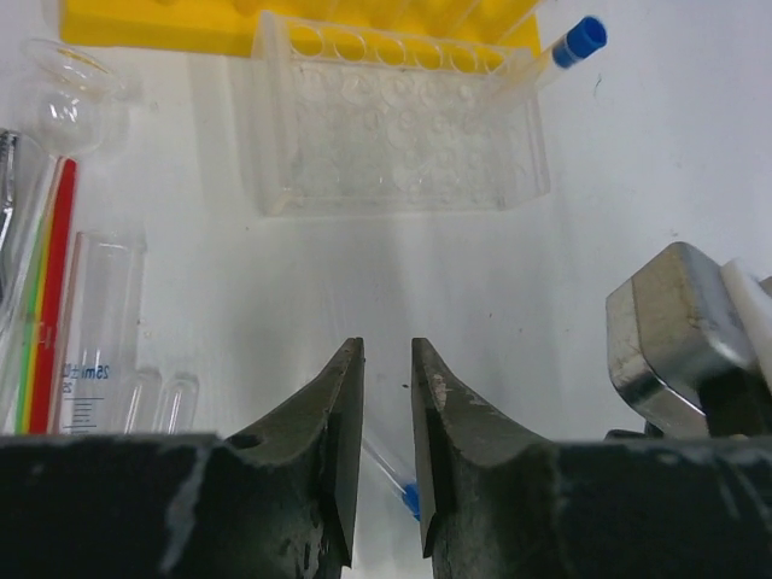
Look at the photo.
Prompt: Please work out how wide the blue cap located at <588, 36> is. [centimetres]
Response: 1.2 cm

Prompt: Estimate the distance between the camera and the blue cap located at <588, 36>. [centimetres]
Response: 17.9 cm

